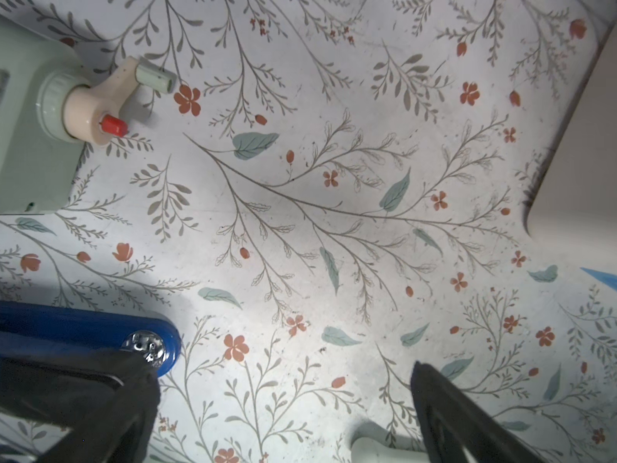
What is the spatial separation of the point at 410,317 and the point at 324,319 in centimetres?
6.9

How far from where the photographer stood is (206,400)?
18.0cm

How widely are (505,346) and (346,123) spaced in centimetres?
21.3

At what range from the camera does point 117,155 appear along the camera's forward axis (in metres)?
0.160

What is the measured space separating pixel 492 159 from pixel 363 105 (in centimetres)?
11.1

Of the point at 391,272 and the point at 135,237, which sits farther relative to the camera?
the point at 391,272

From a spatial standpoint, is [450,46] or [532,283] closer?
[450,46]

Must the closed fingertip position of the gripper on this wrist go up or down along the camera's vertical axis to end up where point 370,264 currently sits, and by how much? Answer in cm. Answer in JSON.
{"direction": "up", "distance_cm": 2.8}

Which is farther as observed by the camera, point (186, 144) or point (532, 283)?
point (532, 283)

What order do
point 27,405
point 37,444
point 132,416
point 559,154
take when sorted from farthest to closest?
point 559,154, point 37,444, point 27,405, point 132,416

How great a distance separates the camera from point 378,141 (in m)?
0.197

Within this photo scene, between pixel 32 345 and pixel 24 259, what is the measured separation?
6.4 centimetres

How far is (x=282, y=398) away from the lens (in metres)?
0.192

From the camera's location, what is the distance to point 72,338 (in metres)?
0.151

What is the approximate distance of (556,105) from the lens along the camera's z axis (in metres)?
0.225

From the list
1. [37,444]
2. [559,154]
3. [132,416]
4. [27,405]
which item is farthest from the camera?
[559,154]

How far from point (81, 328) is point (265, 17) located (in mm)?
227

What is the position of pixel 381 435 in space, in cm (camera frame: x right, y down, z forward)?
(5.6, 15.0, 21.0)

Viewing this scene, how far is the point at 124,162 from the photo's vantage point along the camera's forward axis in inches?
6.35

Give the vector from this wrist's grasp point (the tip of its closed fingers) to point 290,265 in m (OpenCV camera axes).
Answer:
(-0.004, -0.028, 0.095)

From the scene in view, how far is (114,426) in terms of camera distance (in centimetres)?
6.6

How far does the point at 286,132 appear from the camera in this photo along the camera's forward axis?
0.599 feet

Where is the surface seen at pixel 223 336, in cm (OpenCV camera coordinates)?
(-6.1, 7.0, 18.1)

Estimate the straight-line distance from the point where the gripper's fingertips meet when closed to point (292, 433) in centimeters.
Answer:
13.6

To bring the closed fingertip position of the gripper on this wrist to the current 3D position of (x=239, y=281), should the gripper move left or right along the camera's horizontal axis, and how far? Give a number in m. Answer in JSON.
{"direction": "left", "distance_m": 0.040}

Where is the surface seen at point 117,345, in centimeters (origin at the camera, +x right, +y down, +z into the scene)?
(-12.4, 6.9, 15.7)

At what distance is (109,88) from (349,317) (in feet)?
0.679
